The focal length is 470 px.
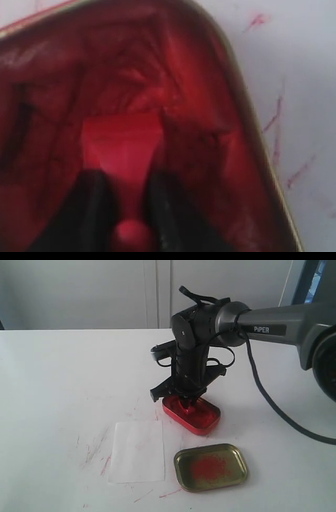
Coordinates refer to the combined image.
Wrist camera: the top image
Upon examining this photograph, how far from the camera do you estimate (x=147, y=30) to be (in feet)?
0.40

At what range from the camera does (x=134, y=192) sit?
0.359 feet

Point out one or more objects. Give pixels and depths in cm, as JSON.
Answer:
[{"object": "red paste", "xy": [17, 129], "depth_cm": 12.3}, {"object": "red stamp", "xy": [121, 141], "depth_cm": 11.0}]

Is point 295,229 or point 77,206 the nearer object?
point 77,206

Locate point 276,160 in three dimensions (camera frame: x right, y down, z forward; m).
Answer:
(0.034, 0.011, 0.157)

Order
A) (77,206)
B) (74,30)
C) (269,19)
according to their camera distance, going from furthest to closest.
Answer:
(269,19), (74,30), (77,206)

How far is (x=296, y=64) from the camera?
0.15m

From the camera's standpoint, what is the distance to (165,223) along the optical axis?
0.299ft

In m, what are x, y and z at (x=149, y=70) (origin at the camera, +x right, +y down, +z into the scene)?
(-0.005, -0.015, 0.125)

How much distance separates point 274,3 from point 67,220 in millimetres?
92

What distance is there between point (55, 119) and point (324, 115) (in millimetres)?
85

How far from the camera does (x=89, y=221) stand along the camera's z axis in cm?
8.9

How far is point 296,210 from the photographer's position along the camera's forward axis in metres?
0.16

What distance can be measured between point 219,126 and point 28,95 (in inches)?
2.02

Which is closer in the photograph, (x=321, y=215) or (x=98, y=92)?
(x=98, y=92)

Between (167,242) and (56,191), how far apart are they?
0.170 ft

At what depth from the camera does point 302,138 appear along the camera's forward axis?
15.7cm

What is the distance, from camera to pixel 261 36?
0.15m
